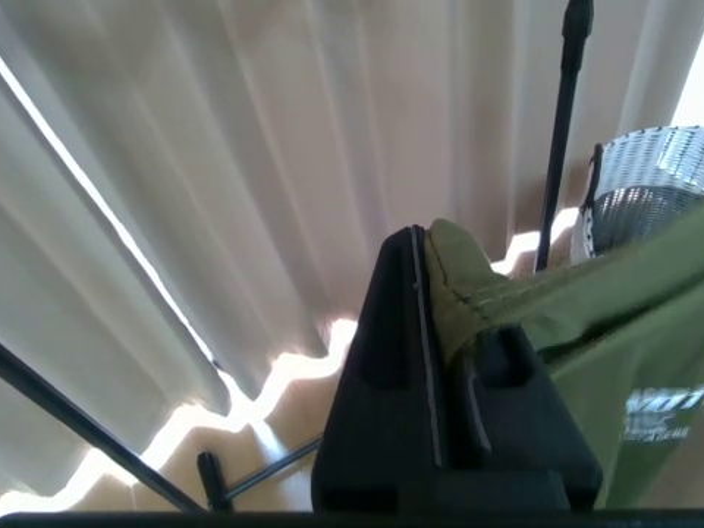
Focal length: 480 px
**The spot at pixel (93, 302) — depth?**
0.84 meters.

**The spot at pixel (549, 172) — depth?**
0.72 meters.

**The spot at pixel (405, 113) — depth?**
0.87 meters.

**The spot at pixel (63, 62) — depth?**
0.60 meters.

